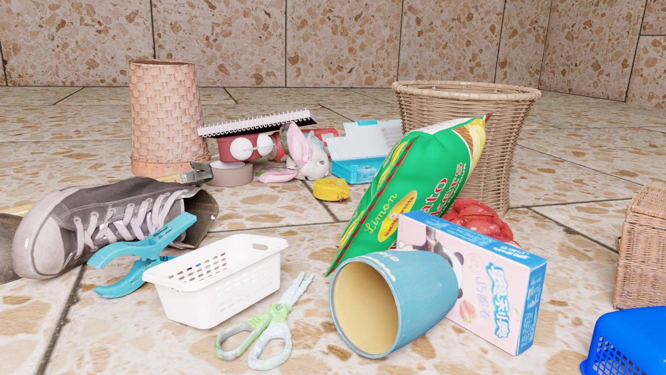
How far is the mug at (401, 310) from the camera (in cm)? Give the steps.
Edge pixels: (328, 295), (459, 295)
Physical size parallel to the image plane ≈ 12.1 cm
Size in the image = 459 - 328 = 131 px
Focal length ≈ 480 px
Distance = focal length * physical size / size in the image = 480 * 12.1 / 131 = 44.3 cm
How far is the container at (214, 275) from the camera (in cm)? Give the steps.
Edge pixels: (159, 297), (288, 245)
Physical size parallel to the image plane ≈ 13.7 cm
Size in the image = sqrt((288 - 159)^2 + (297 - 245)^2) = 139 px
Distance = focal length * physical size / size in the image = 480 * 13.7 / 139 = 47.3 cm
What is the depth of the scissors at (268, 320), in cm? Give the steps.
Edge pixels: (215, 352), (314, 277)
Physical size parallel to the image plane ≈ 12.2 cm
Size in the image = sqrt((314 - 215)^2 + (352 - 277)^2) = 124 px
Distance = focal length * physical size / size in the image = 480 * 12.2 / 124 = 47.2 cm
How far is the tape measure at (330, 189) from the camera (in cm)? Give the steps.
Edge pixels: (312, 190), (349, 190)
Physical size parallel to the image plane ≈ 6.2 cm
Size in the image = 349 - 312 = 37 px
Distance = focal length * physical size / size in the image = 480 * 6.2 / 37 = 80.4 cm
